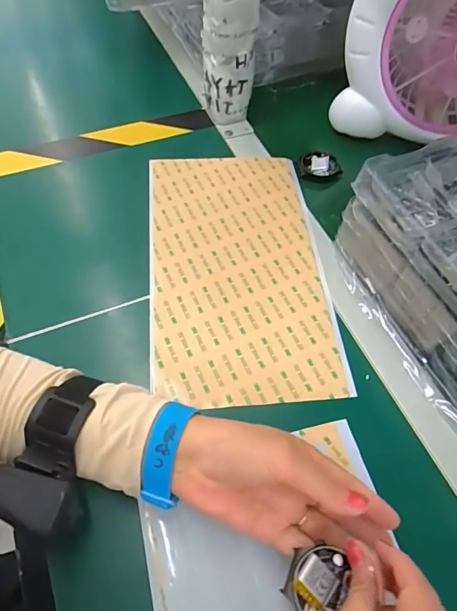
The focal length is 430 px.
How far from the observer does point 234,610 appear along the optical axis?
297 mm

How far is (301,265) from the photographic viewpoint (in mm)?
422

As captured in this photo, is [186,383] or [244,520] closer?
[244,520]

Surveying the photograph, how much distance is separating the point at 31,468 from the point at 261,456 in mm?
144

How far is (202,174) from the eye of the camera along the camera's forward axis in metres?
0.488

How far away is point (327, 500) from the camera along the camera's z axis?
24.4 centimetres

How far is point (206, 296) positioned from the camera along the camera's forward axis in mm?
399

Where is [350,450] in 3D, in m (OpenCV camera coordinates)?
(0.095, 0.113, 0.334)

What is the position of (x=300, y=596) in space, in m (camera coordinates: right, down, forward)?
(0.041, 0.166, 0.243)

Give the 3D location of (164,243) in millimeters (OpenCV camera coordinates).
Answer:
(-65, -63, 431)

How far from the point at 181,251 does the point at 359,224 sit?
6.76 inches

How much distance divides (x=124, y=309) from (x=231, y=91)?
0.959 ft

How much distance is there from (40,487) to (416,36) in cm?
54.2

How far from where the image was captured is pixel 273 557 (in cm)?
31.0

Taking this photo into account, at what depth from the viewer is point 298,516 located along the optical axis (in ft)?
0.907

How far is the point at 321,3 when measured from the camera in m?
0.559

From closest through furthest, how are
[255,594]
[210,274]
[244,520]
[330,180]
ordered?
[244,520] < [255,594] < [210,274] < [330,180]

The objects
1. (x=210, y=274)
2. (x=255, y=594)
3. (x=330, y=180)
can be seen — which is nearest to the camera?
(x=255, y=594)

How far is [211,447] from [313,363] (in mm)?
147

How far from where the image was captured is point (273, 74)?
572mm

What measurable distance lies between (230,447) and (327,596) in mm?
101

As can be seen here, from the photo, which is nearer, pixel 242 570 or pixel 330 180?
pixel 242 570

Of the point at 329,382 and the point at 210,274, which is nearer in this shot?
the point at 329,382
